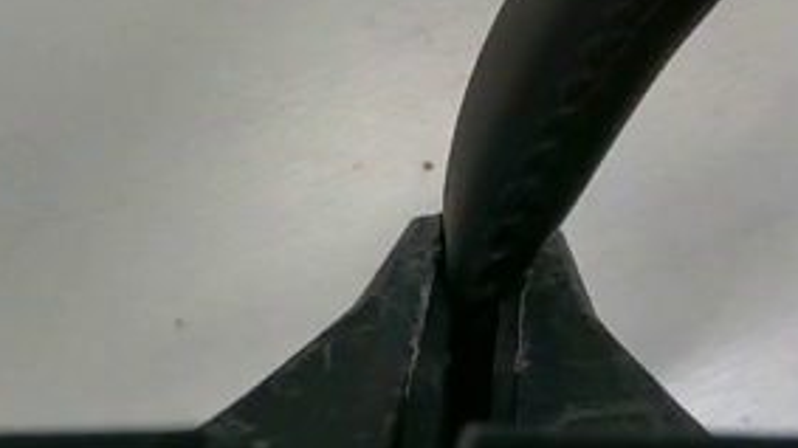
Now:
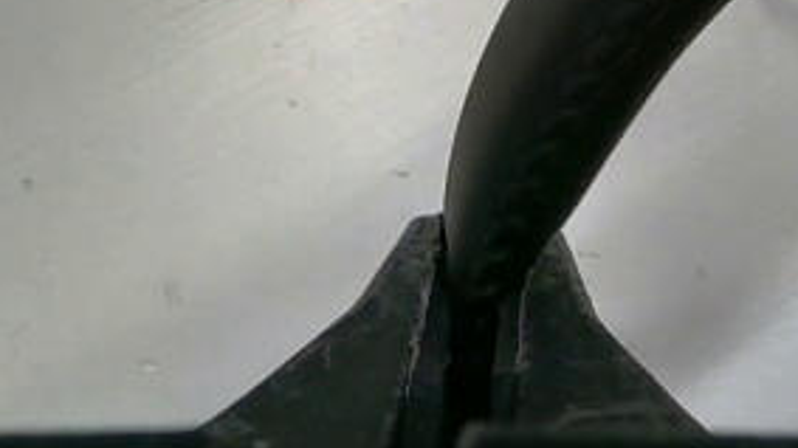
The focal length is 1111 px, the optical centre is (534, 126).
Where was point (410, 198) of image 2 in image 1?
hidden
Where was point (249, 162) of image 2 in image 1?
hidden
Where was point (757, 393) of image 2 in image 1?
out of view
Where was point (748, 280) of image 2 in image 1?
out of view
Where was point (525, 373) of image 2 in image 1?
on the gripper
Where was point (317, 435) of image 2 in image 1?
on the gripper
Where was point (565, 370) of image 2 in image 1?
on the gripper
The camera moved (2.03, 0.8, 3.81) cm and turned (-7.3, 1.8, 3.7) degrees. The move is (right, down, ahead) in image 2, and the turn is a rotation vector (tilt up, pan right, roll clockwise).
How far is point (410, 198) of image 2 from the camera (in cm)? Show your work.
Match in image 1: hidden, so can't triangulate
Depth ≈ 29.7 cm
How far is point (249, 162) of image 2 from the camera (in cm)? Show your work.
Match in image 1: hidden, so can't triangulate
Depth ≈ 28.8 cm
